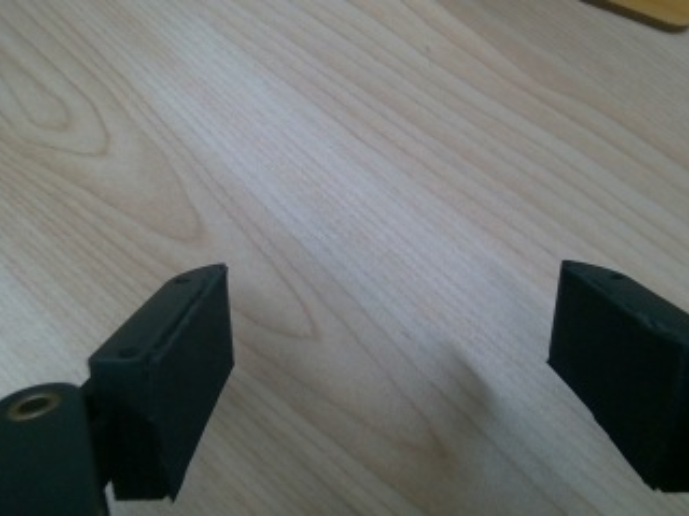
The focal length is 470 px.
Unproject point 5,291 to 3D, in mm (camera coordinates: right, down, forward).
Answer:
(-79, 8, 110)

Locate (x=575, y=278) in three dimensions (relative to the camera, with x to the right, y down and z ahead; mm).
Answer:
(44, 4, 87)

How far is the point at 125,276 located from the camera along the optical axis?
0.115 m

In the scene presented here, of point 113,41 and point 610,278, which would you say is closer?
point 610,278

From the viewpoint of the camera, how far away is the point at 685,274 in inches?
5.45

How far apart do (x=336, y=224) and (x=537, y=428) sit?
0.239 feet

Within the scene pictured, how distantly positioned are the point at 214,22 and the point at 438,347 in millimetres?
124

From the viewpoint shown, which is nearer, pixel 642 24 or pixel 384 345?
pixel 384 345

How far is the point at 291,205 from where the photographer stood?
0.129 meters

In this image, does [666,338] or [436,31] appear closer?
[666,338]

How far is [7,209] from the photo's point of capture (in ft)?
0.387

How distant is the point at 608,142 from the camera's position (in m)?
0.155

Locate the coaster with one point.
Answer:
(653,9)

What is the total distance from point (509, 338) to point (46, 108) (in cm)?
14.1

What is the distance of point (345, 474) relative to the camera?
105mm

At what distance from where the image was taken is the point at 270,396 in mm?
109

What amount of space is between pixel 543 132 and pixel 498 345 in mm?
76

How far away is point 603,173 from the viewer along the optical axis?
0.149 metres
